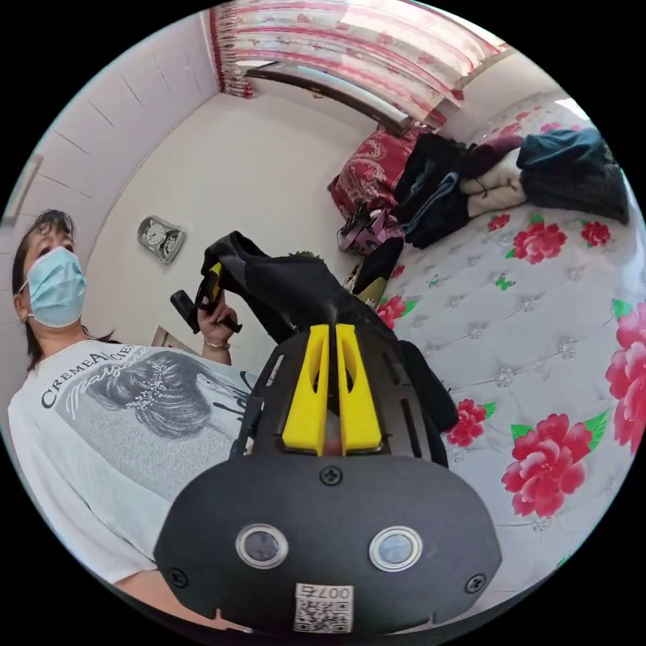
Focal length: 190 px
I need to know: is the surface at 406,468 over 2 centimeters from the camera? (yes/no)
yes

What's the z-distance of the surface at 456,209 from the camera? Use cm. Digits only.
45.6

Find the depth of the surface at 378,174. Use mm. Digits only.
888

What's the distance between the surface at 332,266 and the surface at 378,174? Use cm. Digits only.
76.2

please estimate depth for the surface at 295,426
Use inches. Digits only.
2.5

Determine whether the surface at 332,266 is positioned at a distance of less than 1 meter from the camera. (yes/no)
no

